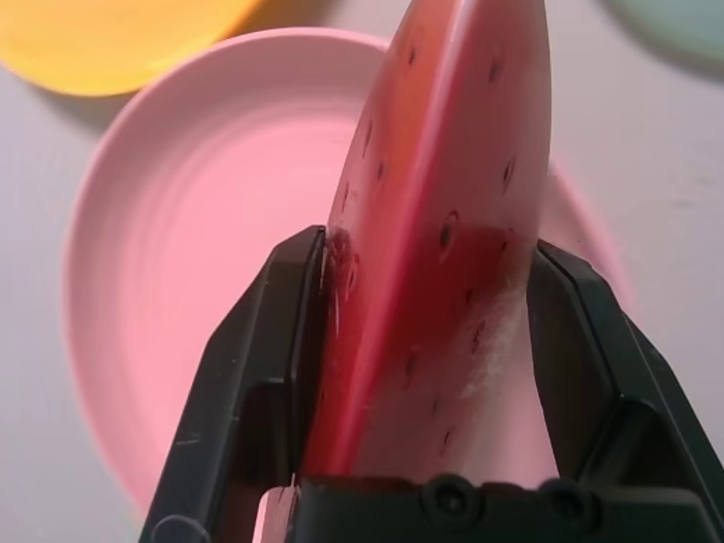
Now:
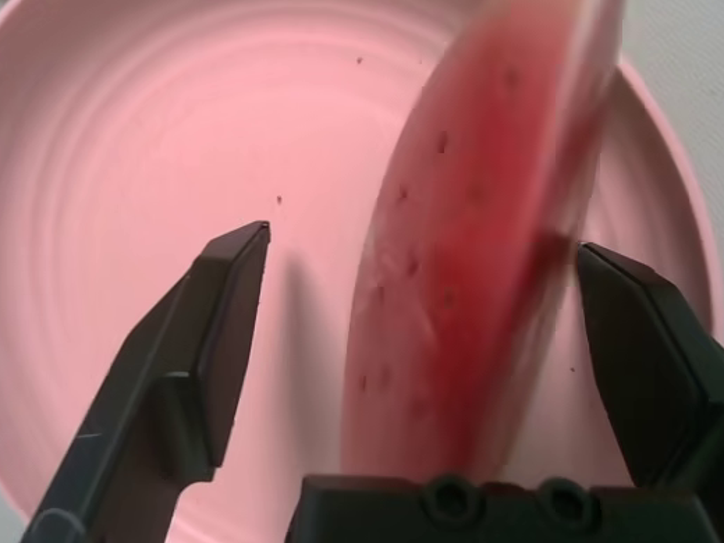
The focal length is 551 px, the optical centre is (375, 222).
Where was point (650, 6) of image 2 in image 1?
[576, 79]
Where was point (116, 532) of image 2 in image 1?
on the gripper
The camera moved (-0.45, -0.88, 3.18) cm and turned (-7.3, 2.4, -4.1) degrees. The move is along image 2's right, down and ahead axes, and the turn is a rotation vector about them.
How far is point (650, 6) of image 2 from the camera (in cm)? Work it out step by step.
Match in image 1: (576, 79)
Lens distortion: small
Without the rotation = (576, 79) rotated by (7.3, -2.4, 4.1) degrees = (570, 19)
Disparity in x = 570 - 650 = -80 px
Pixels from centre = 570 - 375 = 195 px
Depth = (focal length · move right - pixels from centre · move ahead) / disparity = (551 · (-0.45) - 195 · 3.18) / (-80) = (-247.95 - 620.1) / (-80) = -868.05 / (-80) = 10.9 cm
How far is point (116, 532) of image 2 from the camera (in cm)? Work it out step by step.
Match in image 1: it moves with the camera, so can't triangulate
Estimated depth ≈ 6.6 cm
